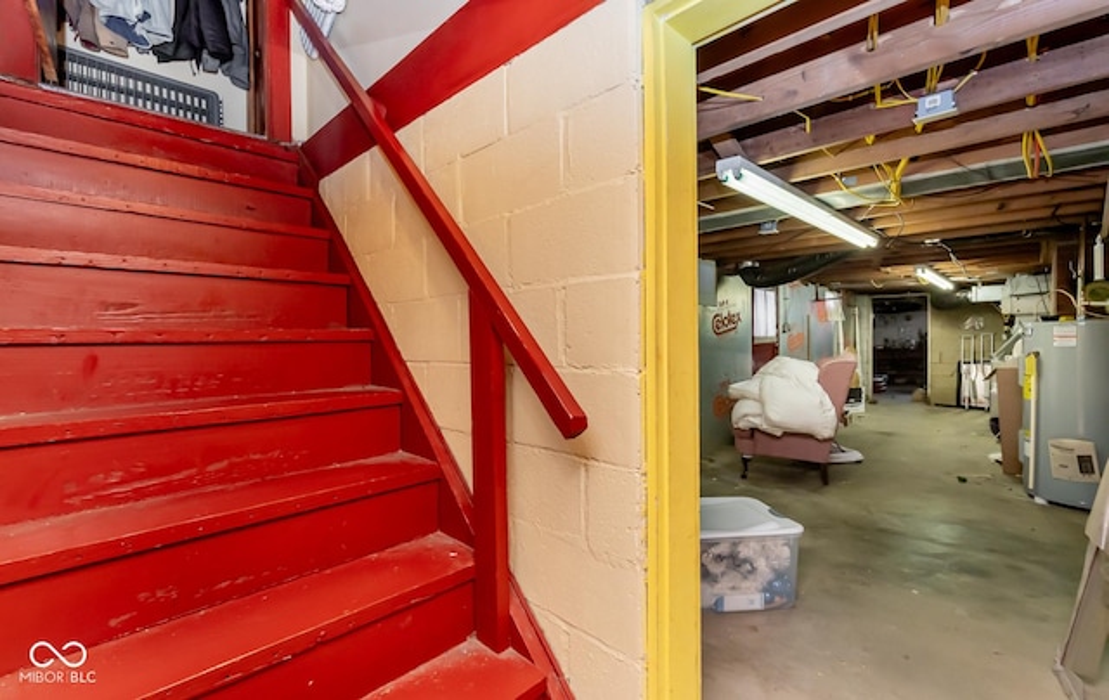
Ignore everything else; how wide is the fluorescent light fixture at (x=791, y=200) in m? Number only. 0.13
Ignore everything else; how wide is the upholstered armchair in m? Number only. 0.68
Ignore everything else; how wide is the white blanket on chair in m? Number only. 0.70
